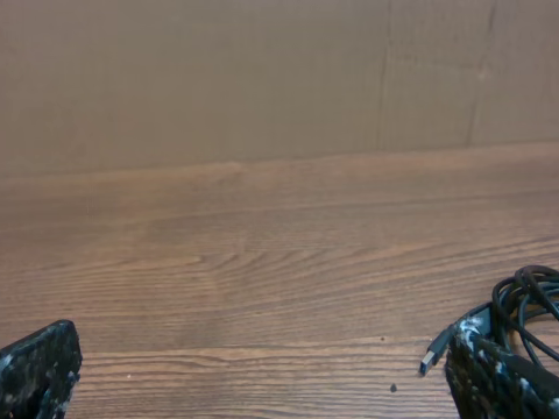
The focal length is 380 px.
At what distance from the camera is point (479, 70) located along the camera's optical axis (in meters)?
0.562

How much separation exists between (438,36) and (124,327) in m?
0.545

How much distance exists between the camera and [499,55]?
553 mm

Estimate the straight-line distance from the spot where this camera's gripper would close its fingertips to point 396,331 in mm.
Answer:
239

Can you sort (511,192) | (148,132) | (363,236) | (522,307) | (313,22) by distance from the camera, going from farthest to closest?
(148,132) > (313,22) > (511,192) > (363,236) > (522,307)

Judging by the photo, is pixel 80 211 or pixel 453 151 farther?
pixel 453 151

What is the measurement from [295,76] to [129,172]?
303 millimetres

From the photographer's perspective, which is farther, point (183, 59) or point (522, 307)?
point (183, 59)

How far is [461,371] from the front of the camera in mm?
90

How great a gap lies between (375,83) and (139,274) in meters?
0.425

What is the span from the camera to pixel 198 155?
61.2 cm

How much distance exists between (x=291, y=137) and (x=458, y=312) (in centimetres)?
37.1

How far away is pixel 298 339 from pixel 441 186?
1.026 ft

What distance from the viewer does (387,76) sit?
56.3 centimetres

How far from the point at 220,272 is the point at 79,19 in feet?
1.370

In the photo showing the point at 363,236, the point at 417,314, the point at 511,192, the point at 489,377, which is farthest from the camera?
the point at 511,192

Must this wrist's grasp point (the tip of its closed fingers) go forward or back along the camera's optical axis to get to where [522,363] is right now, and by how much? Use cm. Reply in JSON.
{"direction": "back", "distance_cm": 2.1}

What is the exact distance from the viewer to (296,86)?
566mm

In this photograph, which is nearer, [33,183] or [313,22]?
[313,22]

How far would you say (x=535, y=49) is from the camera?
0.551 metres

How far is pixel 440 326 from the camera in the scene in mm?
306

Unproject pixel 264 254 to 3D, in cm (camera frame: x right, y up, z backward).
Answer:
(-1.6, -4.7, -40.0)

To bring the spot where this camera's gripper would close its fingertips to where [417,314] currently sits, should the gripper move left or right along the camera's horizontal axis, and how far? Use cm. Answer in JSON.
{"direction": "right", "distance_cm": 11.9}

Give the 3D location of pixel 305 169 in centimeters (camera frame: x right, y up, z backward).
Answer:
(3.9, 6.1, -57.7)

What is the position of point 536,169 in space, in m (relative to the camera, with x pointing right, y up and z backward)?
(0.355, 0.056, -0.530)

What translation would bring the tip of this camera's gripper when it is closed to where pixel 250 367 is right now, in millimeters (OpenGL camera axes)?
(-18, -84, -187)

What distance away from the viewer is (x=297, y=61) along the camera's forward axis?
1.802ft
